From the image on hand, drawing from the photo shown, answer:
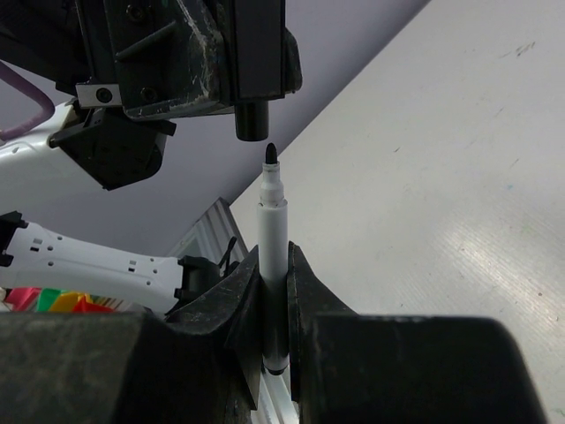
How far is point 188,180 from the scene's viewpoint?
73.5 centimetres

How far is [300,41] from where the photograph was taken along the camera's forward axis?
65.8 centimetres

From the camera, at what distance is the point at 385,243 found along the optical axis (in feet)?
1.576

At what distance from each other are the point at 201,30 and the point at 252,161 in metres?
0.689

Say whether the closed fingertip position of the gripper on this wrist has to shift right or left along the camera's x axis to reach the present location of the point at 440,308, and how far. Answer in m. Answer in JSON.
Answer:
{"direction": "right", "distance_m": 0.180}

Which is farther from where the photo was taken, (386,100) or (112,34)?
(386,100)

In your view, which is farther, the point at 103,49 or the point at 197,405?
the point at 103,49

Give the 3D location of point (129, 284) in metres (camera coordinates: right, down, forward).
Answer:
(-0.201, 0.094, 0.434)

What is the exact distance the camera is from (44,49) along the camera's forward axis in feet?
0.664

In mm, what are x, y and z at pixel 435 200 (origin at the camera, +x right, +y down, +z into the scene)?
(195, -12, 461)

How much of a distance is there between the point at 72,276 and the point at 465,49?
64.5 cm

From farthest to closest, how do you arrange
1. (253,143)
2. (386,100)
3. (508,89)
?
(253,143) > (386,100) > (508,89)

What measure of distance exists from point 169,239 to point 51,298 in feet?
1.464

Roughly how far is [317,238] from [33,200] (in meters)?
0.381

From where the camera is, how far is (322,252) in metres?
0.542

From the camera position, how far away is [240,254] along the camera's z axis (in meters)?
0.652

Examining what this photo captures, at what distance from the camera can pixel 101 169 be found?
26.1 centimetres

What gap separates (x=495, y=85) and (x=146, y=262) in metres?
0.540

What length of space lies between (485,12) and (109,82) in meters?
0.625

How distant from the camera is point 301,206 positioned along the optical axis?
2.029ft

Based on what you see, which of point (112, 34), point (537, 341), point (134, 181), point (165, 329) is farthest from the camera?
point (537, 341)

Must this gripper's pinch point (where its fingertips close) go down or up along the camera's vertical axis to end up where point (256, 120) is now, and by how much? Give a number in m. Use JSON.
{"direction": "up", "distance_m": 0.041}

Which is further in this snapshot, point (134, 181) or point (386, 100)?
point (386, 100)

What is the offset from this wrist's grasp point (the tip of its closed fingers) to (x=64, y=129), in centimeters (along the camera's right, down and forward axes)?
(-16.2, -7.9, 10.7)

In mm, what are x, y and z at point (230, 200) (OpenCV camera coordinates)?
(-136, -23, 806)

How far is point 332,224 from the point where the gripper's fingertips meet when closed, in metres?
0.412

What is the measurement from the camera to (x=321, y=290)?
9.6 cm
